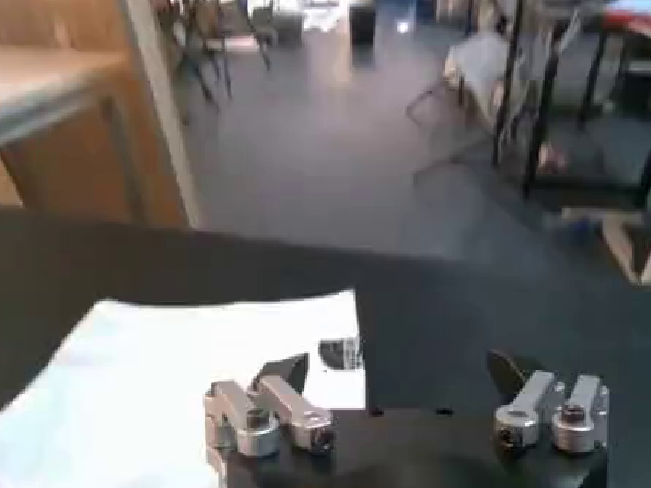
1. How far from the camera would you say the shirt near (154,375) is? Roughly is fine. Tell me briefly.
In camera coordinates, the shirt near (154,375) has a depth of 29 cm.
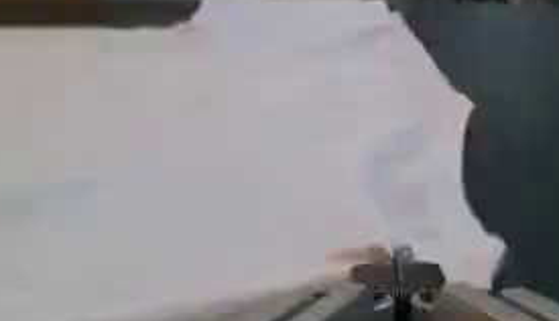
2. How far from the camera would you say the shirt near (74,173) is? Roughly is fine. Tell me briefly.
In camera coordinates, the shirt near (74,173) has a depth of 43 cm.
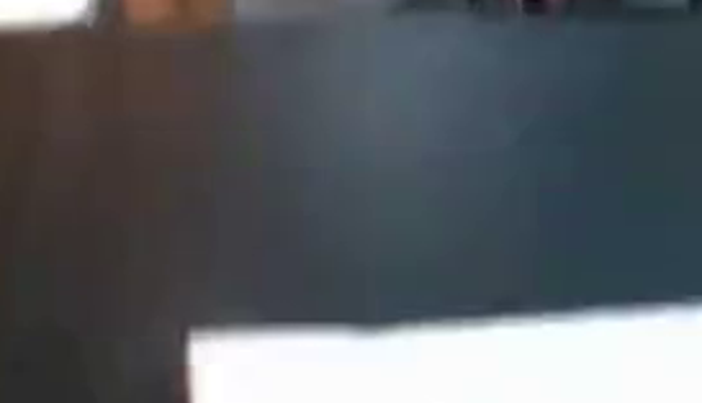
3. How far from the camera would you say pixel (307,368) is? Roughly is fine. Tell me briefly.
In camera coordinates, pixel (307,368) has a depth of 37 cm.
